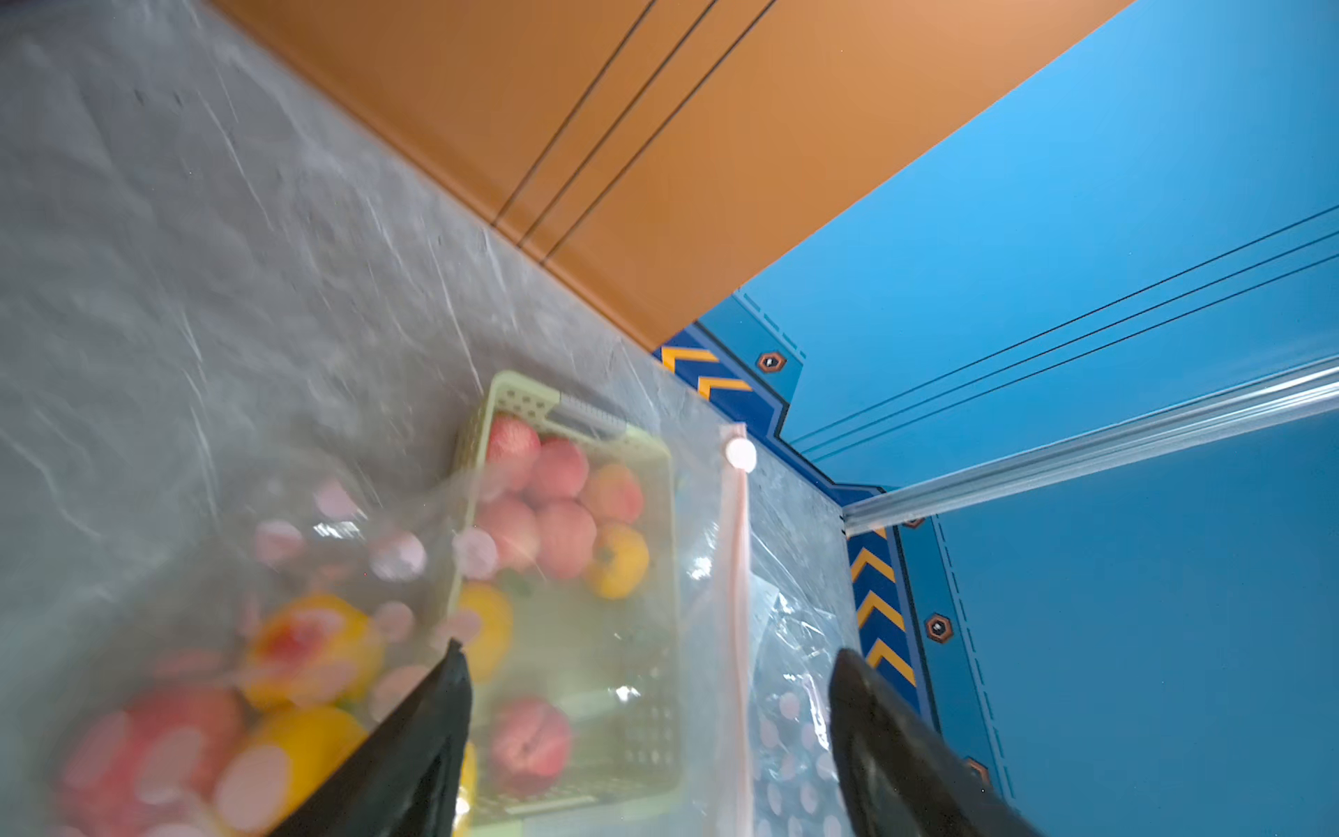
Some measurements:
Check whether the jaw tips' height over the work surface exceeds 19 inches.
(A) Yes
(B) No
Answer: B
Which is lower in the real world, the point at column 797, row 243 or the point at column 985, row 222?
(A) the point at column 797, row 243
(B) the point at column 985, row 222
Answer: A
